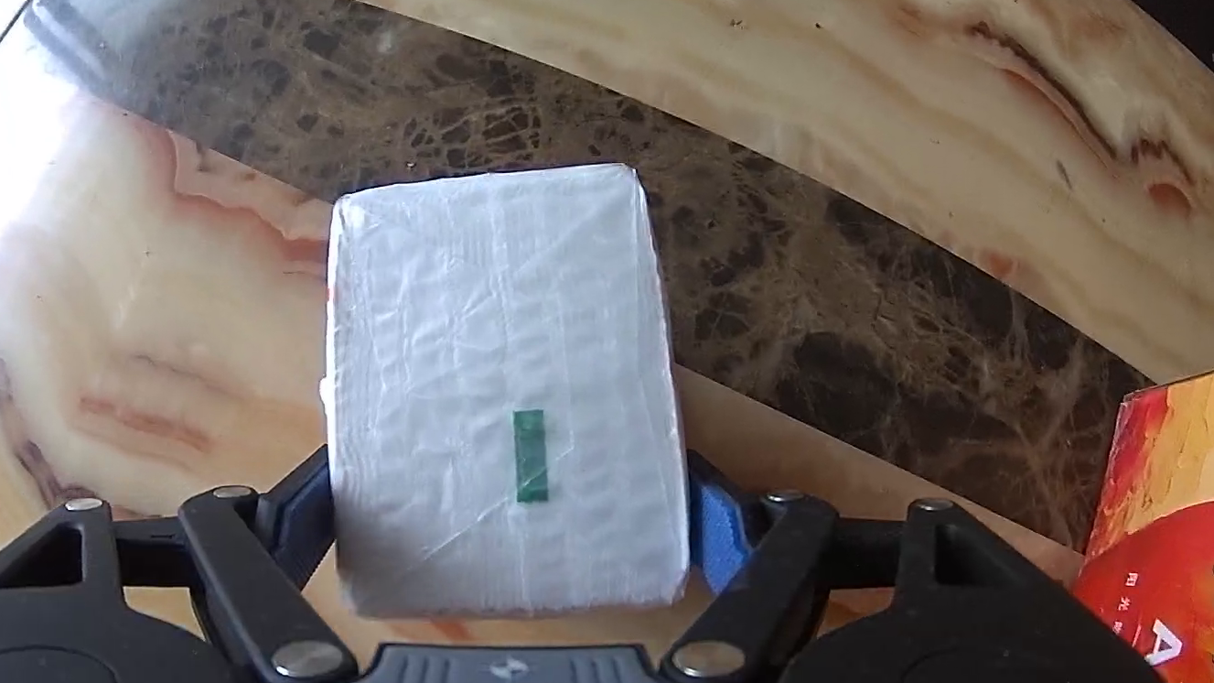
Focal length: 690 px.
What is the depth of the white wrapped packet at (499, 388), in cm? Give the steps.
Actual span ~ 8.0 cm
Endpoints: (481, 175), (519, 615)
Span in pixels = sqrt((519 - 481)**2 + (615 - 175)**2) = 442 px
Depth = focal length * actual span / span in pixels = 690 * 8.0 / 442 = 12.5 cm
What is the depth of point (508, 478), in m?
0.11
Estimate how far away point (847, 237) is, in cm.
27.0
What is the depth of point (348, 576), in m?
0.11
